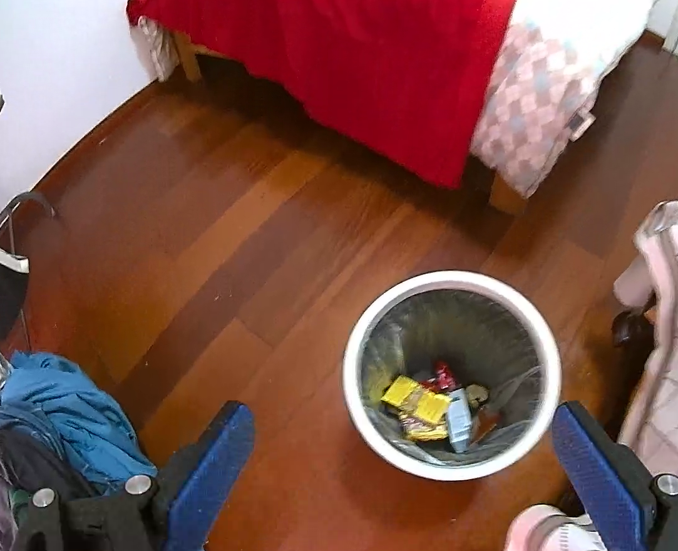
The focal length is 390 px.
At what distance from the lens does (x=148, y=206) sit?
100.0cm

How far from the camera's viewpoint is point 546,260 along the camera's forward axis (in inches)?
29.56

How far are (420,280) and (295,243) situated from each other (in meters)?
0.450

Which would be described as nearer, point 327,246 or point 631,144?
point 327,246

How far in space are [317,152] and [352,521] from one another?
87.5 cm

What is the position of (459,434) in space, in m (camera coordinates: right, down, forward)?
(0.177, 0.241, 0.523)

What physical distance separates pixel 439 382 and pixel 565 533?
0.329m

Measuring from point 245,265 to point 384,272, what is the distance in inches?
12.16

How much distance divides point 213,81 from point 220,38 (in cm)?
41.5

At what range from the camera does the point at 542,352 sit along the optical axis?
391 mm

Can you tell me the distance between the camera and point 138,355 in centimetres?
76.2

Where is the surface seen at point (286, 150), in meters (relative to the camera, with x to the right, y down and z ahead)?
(-0.154, -0.347, 1.030)

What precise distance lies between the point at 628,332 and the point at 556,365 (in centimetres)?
39.7

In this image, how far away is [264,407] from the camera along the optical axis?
674mm

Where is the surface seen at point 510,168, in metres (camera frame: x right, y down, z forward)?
(0.302, -0.198, 0.622)

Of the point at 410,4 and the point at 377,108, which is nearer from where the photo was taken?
the point at 410,4

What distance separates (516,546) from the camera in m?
0.307

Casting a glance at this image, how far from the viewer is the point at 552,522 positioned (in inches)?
11.39

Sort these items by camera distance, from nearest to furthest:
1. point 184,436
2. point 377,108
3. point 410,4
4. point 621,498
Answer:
1. point 621,498
2. point 410,4
3. point 184,436
4. point 377,108

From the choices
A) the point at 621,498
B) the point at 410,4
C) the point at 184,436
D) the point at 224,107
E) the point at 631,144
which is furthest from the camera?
the point at 224,107

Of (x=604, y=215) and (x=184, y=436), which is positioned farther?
(x=604, y=215)

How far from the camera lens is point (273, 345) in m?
0.736

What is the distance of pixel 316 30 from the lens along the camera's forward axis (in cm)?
71.6
